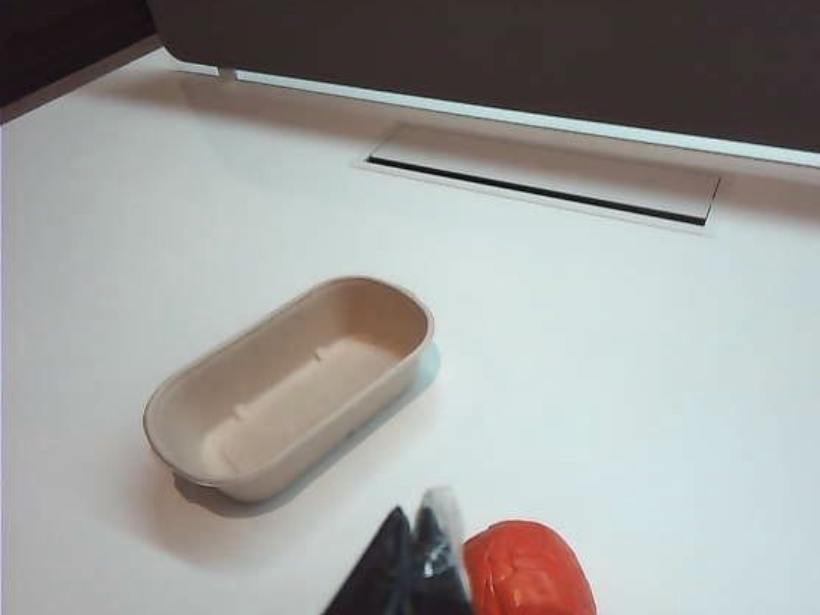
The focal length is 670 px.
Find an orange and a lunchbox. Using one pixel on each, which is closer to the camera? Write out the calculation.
Orange: pixel (530, 573), depth ≈ 29.5 cm
Lunchbox: pixel (287, 386), depth ≈ 48.8 cm
Comparison: 29.5 < 48.8
Answer: orange
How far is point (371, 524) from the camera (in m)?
0.400
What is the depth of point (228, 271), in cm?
60.6
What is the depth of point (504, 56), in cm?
73.5
